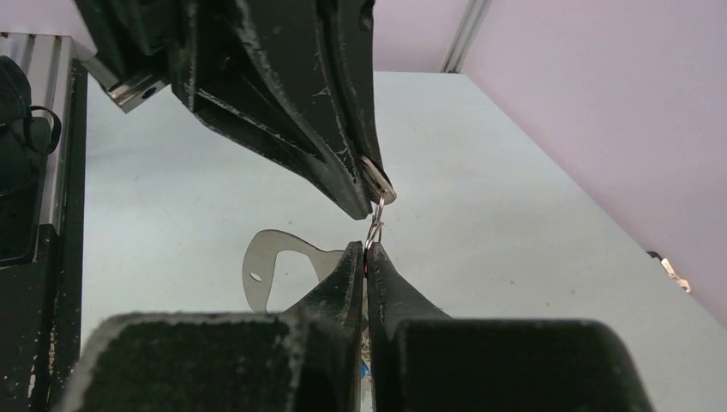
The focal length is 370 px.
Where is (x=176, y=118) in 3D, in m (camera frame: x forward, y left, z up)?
(0.490, 0.254, 0.119)

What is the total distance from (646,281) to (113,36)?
635 mm

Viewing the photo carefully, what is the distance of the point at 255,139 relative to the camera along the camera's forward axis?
0.143 metres

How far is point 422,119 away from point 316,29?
0.578m

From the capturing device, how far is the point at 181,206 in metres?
0.397

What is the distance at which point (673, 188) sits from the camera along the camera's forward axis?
0.524m

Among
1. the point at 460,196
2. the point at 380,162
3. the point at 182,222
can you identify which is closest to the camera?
the point at 380,162

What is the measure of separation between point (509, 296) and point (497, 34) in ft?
1.861

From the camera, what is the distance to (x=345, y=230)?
43.3 cm

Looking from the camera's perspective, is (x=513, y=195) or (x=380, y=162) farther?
(x=513, y=195)

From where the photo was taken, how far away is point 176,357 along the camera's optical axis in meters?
0.032

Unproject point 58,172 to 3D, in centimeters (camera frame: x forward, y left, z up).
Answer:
(38.2, 32.2, 3.6)

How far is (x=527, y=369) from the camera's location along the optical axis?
32mm

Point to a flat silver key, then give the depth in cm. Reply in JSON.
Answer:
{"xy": [381, 184], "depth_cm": 13.9}

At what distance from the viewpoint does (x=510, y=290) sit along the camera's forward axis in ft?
1.428

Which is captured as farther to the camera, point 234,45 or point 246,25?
point 234,45

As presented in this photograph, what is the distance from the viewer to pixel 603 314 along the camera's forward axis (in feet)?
1.471

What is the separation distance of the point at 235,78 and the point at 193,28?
36 millimetres
